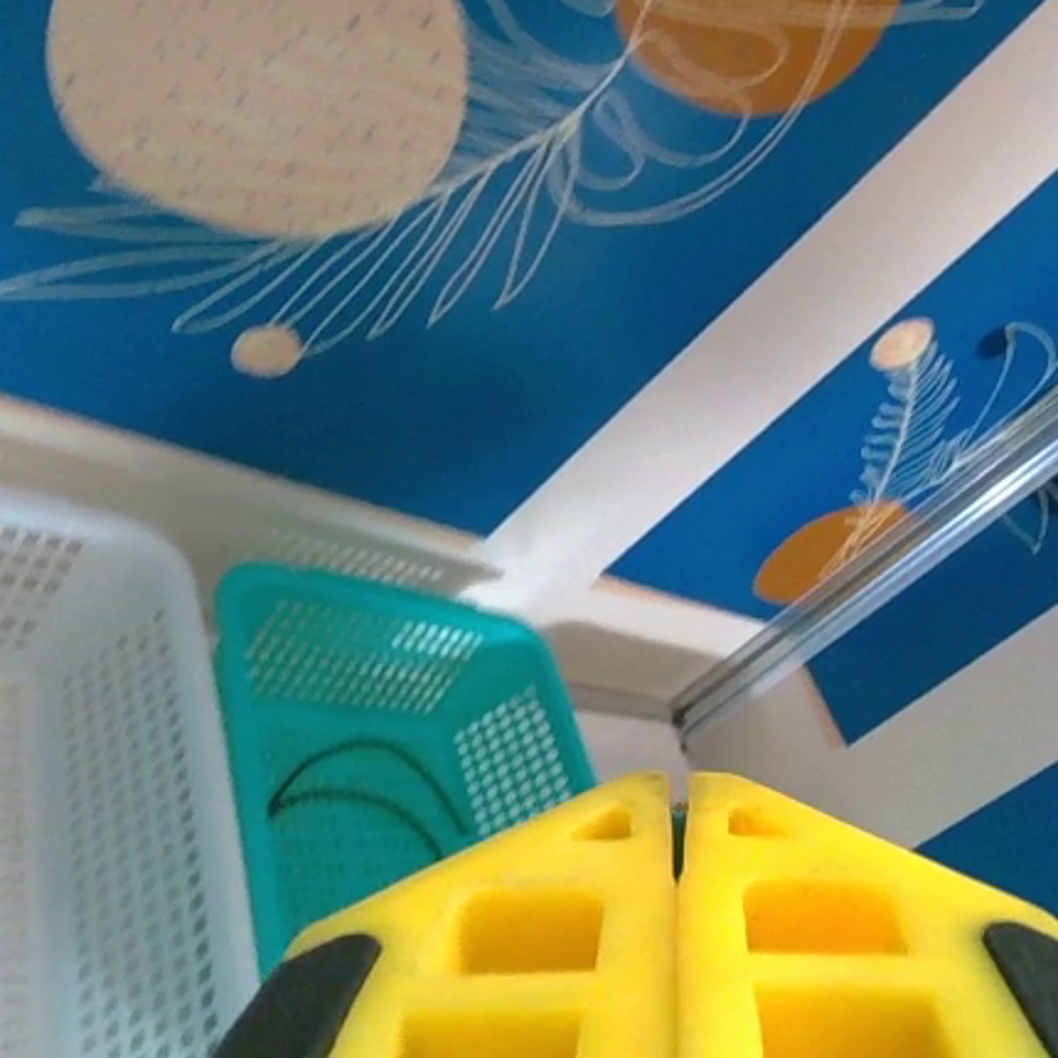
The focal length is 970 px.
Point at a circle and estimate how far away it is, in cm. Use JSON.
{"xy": [257, 38], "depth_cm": 40.9}
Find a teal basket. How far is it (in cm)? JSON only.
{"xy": [399, 719], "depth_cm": 70.8}
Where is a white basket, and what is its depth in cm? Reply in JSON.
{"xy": [60, 862], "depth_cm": 47.6}
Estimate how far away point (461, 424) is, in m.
0.627
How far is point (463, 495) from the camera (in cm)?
68.0
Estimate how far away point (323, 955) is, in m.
0.064
